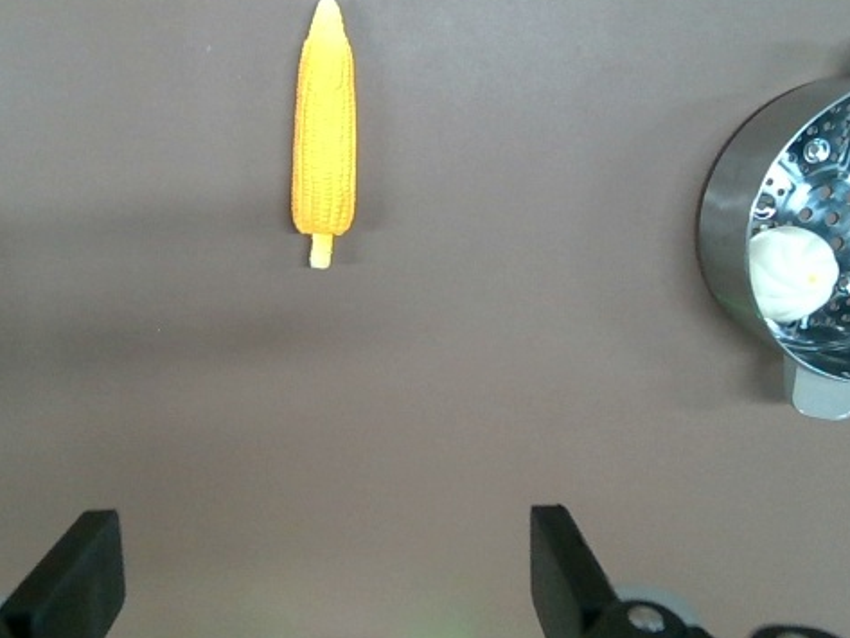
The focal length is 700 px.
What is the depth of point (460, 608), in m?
0.668
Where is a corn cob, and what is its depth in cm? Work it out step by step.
Position in the image: (324, 132)
Opposite edges: (293, 132), (356, 132)
Apparent size = 356 − 293 = 63 px
True size ≈ 4.8 cm
Distance from the camera = focal length × true size / apparent size = 700 × 4.8 / 63 = 53.3 cm
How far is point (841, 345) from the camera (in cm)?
58.2
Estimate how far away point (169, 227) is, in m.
0.578
